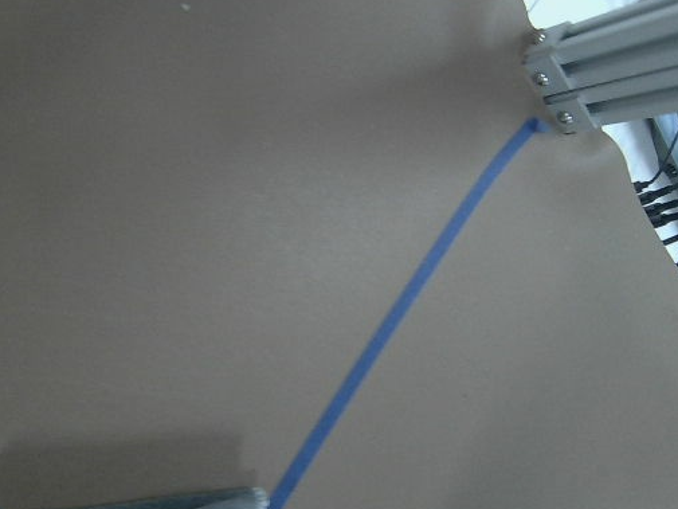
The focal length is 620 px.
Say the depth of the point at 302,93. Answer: 31.8 cm
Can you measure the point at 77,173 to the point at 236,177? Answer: 7.3 cm
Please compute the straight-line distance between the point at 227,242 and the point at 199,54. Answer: 8.9 cm
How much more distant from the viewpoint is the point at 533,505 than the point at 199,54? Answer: 13.3 cm
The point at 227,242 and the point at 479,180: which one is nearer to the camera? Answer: The point at 227,242
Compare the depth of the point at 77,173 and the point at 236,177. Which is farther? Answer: The point at 236,177
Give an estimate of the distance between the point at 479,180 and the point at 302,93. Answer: 13.2 cm
